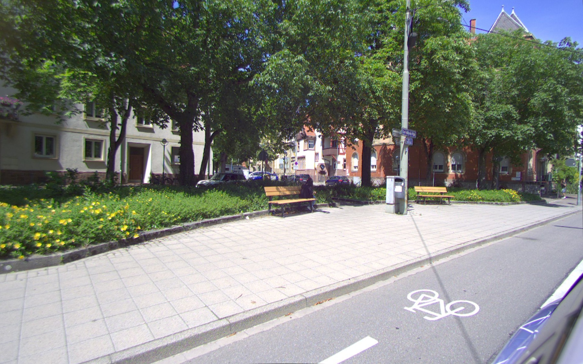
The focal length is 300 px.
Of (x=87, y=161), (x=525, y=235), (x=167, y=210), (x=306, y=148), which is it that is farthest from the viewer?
(x=306, y=148)

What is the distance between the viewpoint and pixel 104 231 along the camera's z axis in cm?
494

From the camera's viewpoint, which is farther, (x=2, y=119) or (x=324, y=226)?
(x=2, y=119)

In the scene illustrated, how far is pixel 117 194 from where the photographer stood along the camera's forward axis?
759 centimetres

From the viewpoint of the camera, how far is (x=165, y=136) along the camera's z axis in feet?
89.0

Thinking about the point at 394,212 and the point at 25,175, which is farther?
the point at 25,175

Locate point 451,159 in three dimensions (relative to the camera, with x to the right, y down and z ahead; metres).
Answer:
(19.27, -2.13, 35.35)

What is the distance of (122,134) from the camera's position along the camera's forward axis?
24700 millimetres

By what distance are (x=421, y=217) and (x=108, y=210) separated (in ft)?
30.0

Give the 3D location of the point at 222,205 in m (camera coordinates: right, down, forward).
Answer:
(-1.72, 0.69, 7.92)

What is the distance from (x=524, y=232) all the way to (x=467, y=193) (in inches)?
318

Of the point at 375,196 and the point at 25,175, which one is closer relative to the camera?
the point at 375,196

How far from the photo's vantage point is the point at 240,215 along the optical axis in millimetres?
8015

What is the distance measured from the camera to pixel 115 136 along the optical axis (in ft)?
79.6

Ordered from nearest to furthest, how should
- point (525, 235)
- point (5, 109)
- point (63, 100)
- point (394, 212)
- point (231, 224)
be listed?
1. point (231, 224)
2. point (525, 235)
3. point (394, 212)
4. point (63, 100)
5. point (5, 109)

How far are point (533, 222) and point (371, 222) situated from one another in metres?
6.30

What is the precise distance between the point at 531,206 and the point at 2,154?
31.2 m

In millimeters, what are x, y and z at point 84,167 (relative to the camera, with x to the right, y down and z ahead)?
(-15273, -815, 22672)

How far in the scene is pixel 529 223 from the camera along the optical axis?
33.1 feet

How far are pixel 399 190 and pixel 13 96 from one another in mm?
20112

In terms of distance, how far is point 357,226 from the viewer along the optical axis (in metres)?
7.87

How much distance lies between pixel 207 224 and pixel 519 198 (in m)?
19.0

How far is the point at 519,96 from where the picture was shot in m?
21.4
